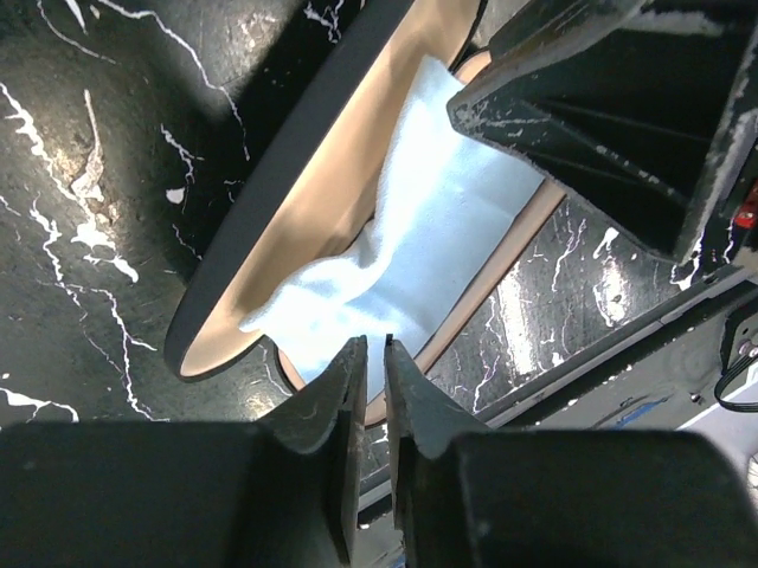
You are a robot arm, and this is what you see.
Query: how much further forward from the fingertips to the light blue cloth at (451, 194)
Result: approx. 6.2 centimetres
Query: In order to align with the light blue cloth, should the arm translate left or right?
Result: right
